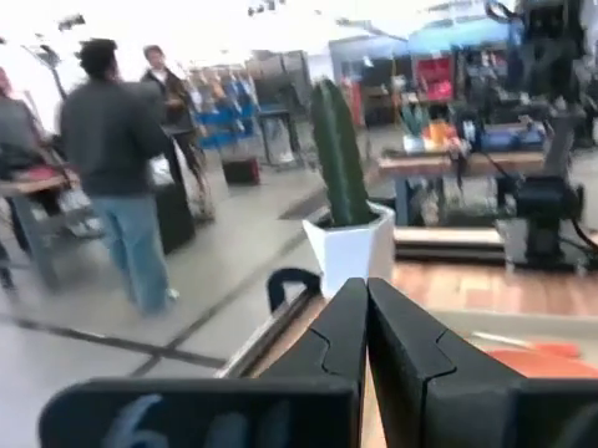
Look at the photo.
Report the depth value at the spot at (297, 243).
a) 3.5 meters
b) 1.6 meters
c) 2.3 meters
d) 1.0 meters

a

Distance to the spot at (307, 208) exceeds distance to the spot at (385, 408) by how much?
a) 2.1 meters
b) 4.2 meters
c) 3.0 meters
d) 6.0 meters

b

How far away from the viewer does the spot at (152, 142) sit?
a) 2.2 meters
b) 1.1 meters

a

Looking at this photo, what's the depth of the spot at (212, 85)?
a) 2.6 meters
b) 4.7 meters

b

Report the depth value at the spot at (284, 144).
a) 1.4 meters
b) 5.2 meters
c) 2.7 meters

b

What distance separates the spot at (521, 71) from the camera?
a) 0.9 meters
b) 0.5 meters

b

